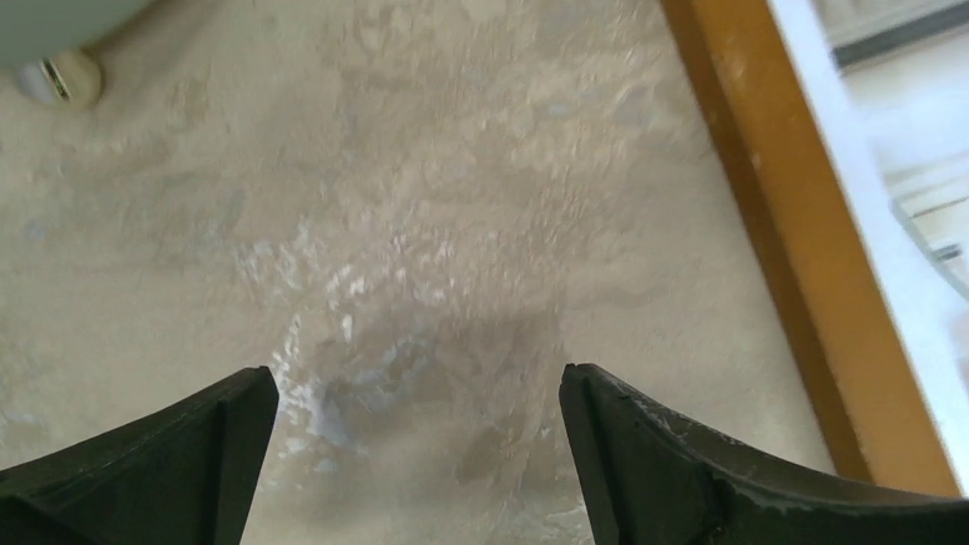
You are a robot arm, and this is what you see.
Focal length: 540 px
**The brown backing board at column 874, row 422 — left of the gripper or not? Answer yes or no.**
No

